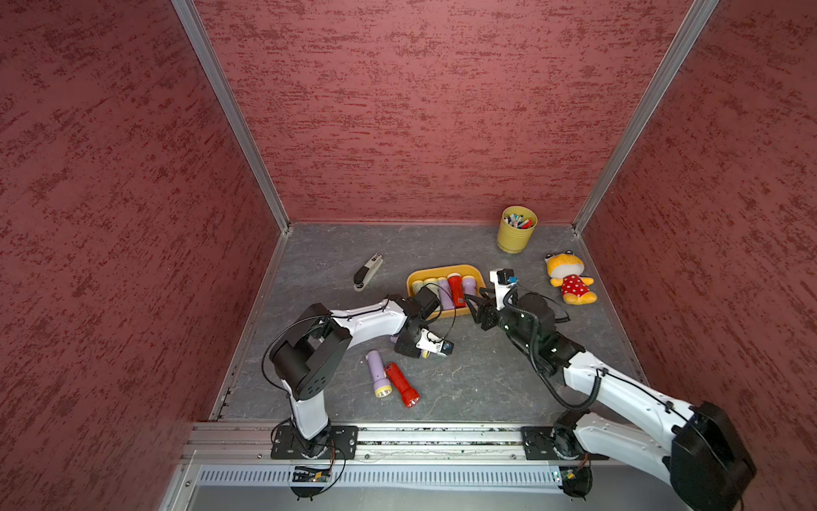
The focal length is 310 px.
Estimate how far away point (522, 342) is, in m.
0.657
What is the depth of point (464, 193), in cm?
115.0
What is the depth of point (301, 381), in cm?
46.8
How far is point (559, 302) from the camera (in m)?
1.010
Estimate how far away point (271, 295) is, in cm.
103.7
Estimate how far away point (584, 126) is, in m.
0.952
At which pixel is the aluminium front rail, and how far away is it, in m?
(208, 443), 0.766 m
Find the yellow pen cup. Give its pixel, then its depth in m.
(516, 230), 1.032 m
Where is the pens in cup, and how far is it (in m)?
(518, 222), 1.102 m
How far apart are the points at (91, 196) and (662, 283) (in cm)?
128.7
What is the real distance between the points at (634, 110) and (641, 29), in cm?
22.2
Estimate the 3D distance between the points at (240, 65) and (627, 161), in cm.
118.4
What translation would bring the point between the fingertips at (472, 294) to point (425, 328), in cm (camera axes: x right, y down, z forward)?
-12.1, 9.8, 2.7
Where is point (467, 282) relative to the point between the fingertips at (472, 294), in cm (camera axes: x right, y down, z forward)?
2.1, -1.2, 20.9
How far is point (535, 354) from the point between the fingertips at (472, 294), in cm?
23.5
